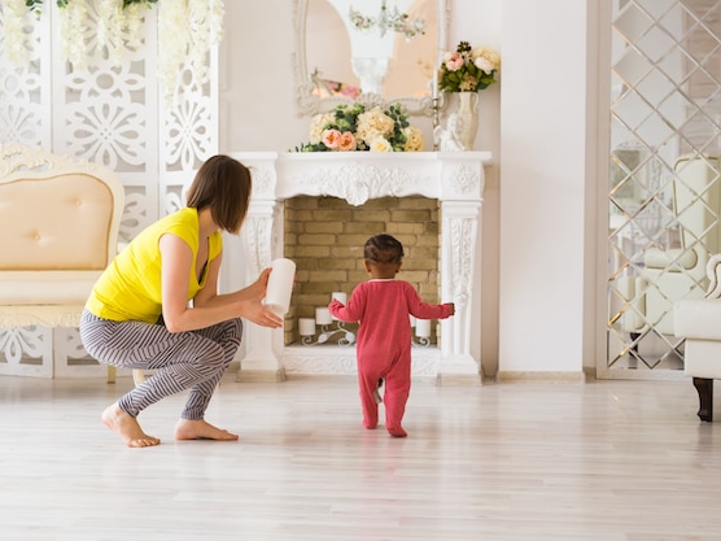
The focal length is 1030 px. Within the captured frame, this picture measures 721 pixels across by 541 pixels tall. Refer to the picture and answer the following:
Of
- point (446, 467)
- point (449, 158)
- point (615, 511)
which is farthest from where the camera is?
point (449, 158)

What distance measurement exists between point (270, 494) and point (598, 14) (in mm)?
3362

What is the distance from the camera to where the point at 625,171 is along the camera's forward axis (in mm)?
5089

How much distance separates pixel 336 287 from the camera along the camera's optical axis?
17.8 ft

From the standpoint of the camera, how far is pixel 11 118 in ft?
17.0

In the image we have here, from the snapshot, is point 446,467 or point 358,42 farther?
point 358,42

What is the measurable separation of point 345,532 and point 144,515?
0.51 m

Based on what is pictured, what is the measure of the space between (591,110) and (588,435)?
208cm

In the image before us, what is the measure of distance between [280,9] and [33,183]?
1.51m

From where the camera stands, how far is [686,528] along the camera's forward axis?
2391mm

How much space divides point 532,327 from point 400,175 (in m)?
0.96

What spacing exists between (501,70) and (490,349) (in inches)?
54.1

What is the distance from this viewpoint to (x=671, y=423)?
12.5 ft

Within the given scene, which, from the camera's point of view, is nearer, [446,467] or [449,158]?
[446,467]

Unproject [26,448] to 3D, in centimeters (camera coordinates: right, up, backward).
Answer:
(-108, -57, -333)

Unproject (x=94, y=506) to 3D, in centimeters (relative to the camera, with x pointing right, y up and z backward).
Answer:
(-66, -59, -258)

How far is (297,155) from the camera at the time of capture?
4.81 metres

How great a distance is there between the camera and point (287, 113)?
5254 millimetres

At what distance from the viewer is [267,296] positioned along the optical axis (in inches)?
122

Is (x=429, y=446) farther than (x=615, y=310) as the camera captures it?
No

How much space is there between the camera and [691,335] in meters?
3.82

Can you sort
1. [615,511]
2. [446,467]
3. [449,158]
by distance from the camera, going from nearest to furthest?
1. [615,511]
2. [446,467]
3. [449,158]

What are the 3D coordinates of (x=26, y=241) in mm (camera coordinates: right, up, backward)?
(-1526, 130, -4730)
